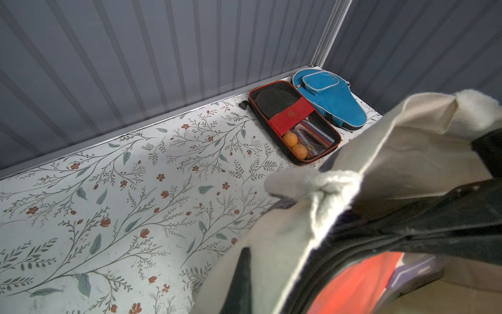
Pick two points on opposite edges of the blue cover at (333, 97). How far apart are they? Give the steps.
Actual size ~ 27.9 cm
Opposite edges: (304, 69), (362, 126)
Apparent size = sqrt((362 - 304)**2 + (126 - 69)**2) = 81 px
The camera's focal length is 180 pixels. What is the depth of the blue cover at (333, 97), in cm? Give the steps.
Distance from the camera = focal length * actual size / apparent size = 180 * 27.9 / 81 = 62.0 cm
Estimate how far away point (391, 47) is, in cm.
56.7
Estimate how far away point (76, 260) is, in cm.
28.9
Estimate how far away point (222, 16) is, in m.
0.409
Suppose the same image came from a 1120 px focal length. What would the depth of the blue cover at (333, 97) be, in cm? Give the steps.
Distance from the camera = focal length * actual size / apparent size = 1120 * 27.9 / 81 = 385.8 cm
